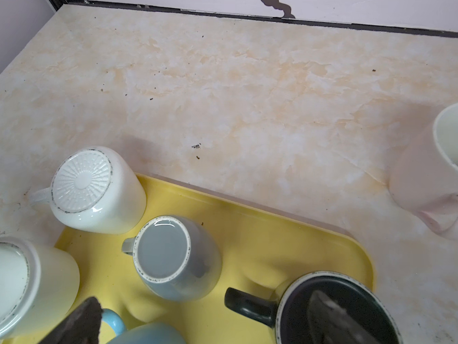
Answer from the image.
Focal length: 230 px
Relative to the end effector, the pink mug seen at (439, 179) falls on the right.
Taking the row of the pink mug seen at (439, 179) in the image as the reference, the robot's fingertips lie below it.
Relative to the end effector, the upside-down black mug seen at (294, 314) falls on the right.
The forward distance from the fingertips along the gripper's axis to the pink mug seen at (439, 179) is 12.0 centimeters.
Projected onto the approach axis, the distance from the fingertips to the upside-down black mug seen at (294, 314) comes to 4.6 centimeters.
